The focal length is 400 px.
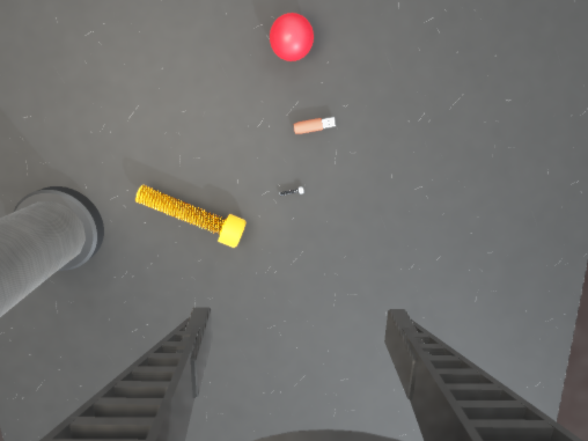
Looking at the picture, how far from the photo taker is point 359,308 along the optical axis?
467 millimetres

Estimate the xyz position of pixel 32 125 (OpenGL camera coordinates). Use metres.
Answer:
(-0.266, 0.096, -0.399)

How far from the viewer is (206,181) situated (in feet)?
1.38

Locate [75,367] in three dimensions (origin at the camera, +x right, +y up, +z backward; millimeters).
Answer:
(-267, -180, -483)

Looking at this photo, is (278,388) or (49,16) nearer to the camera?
(49,16)

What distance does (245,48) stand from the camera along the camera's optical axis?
383mm

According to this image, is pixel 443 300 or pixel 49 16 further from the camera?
pixel 443 300

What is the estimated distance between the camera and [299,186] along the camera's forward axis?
0.42 meters

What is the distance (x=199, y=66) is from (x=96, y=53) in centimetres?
10.0

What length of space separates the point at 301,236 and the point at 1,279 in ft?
0.89

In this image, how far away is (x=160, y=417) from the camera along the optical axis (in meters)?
0.10

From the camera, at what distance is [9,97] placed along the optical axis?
1.281ft

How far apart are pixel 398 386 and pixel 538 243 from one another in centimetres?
23.2

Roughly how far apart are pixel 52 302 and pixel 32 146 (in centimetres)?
18.0

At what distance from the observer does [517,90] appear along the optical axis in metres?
0.40

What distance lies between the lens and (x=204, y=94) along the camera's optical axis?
0.39 meters
